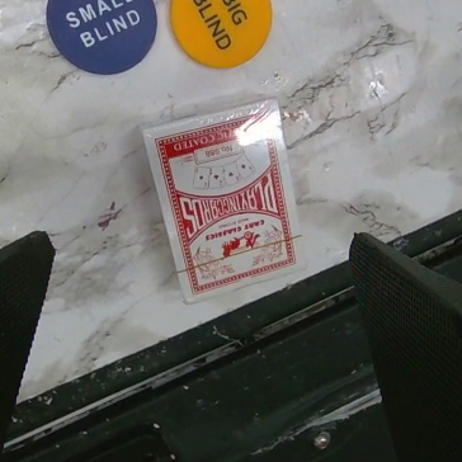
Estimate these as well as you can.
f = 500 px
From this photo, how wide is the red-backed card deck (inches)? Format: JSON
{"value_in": 2.5}

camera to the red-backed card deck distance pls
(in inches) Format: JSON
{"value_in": 9.2}

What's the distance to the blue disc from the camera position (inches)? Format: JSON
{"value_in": 8.6}

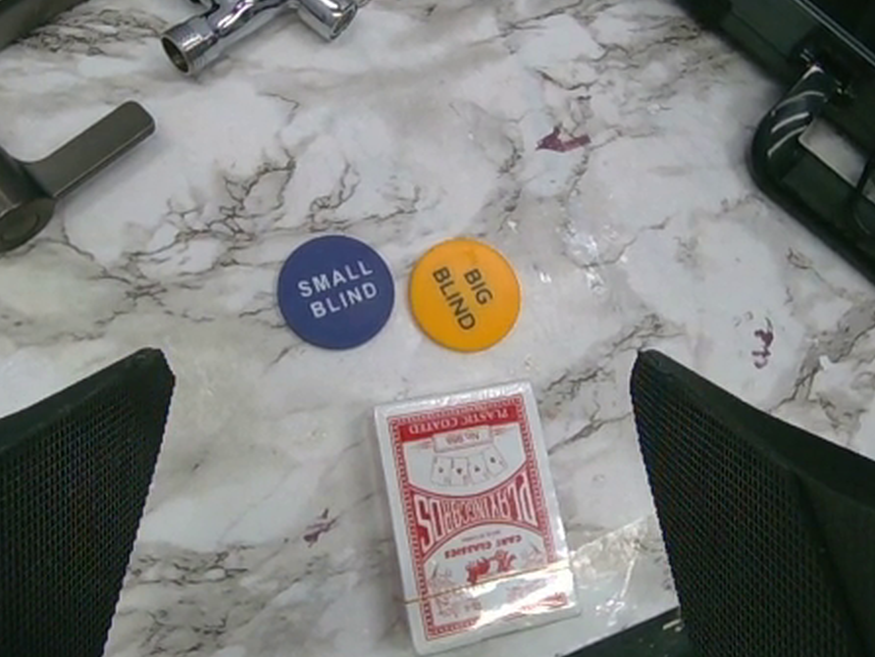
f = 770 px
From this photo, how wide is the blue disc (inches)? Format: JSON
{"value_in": 1.9}

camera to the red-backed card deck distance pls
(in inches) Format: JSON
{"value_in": 11.3}

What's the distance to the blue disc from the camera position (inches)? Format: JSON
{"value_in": 12.4}

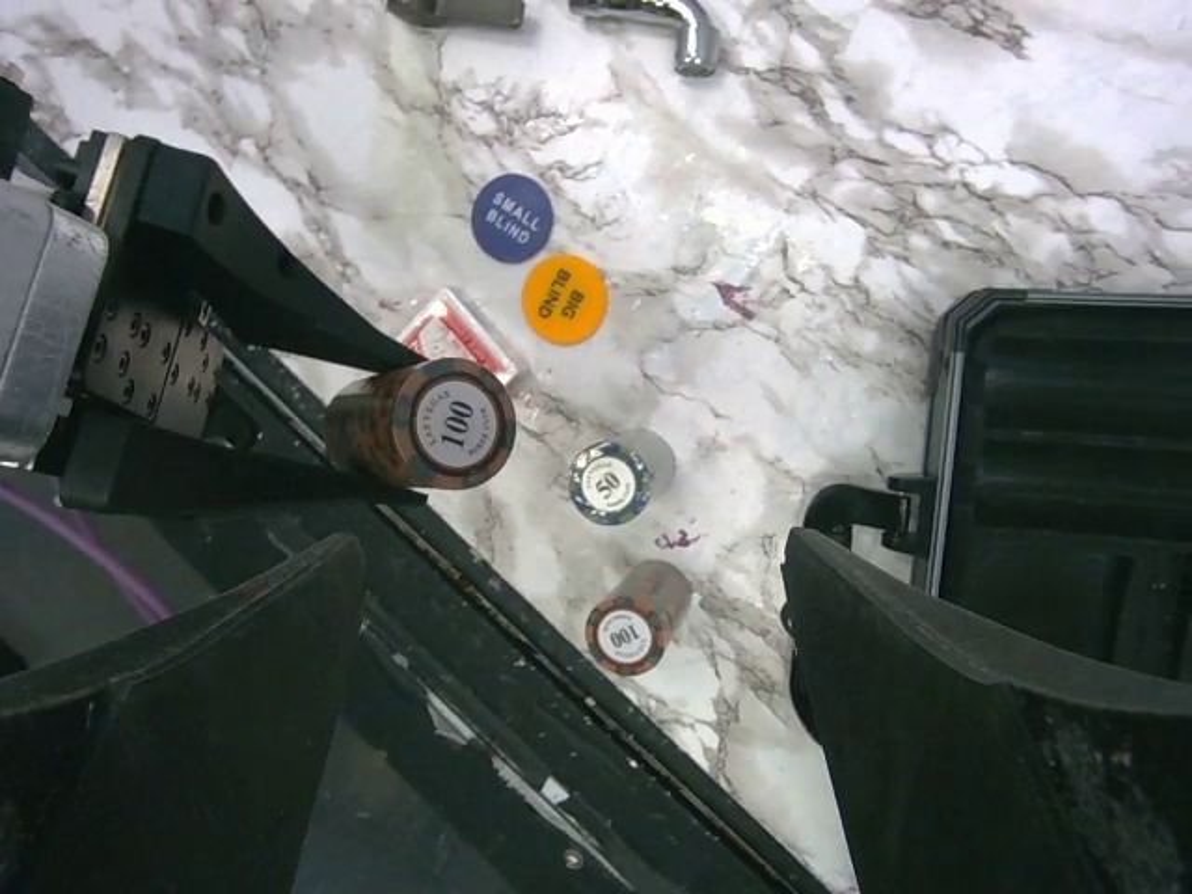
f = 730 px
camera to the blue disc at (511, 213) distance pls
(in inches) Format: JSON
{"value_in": 15.9}

